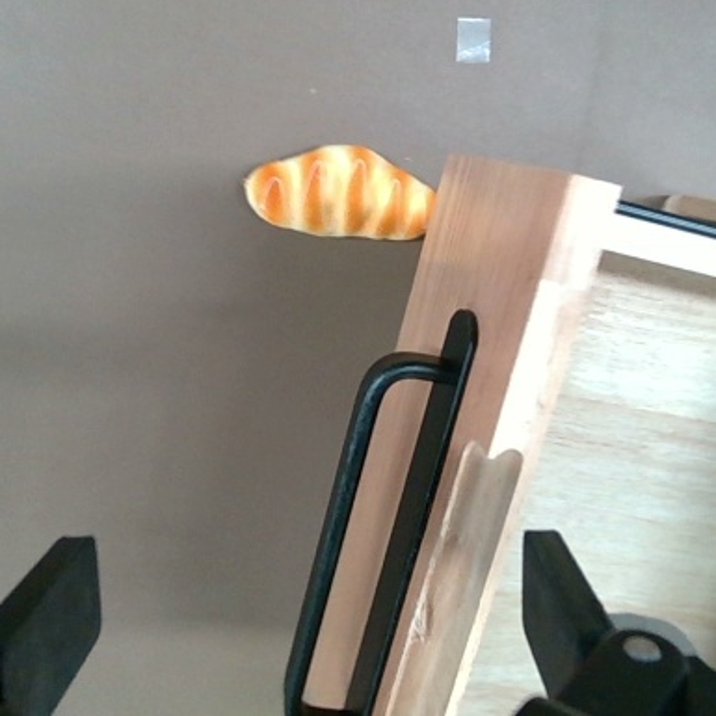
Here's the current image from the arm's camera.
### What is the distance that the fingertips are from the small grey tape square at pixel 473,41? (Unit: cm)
41.9 cm

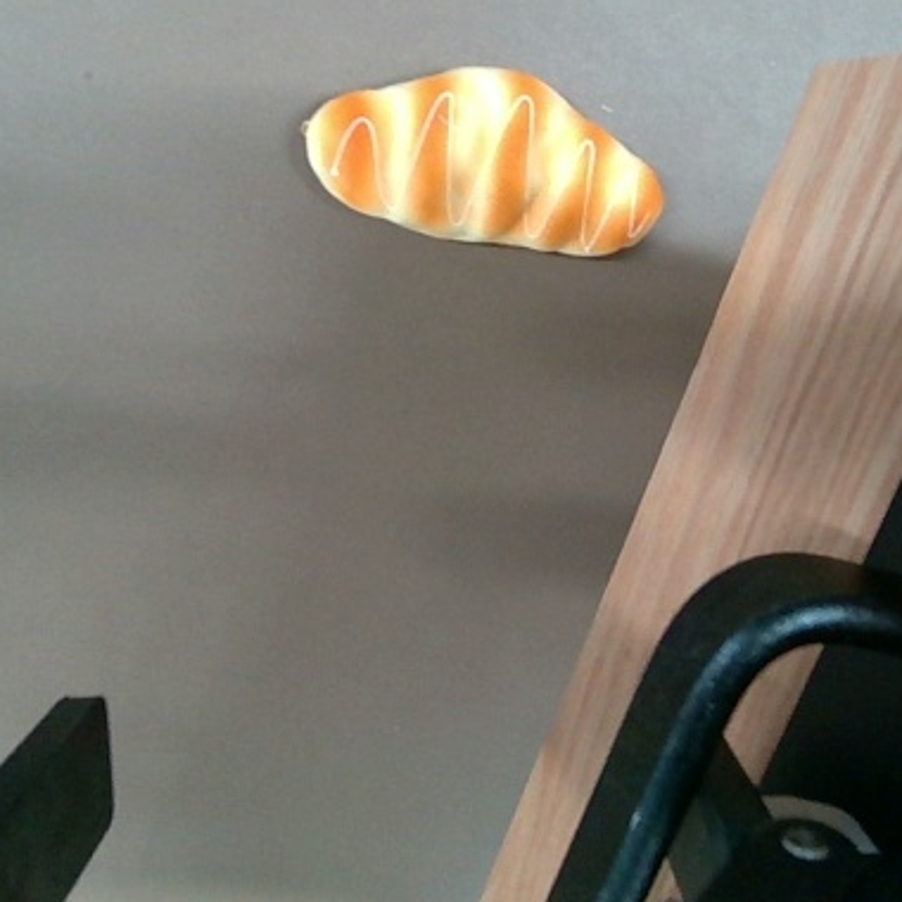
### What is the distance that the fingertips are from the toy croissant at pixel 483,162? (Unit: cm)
20.2 cm

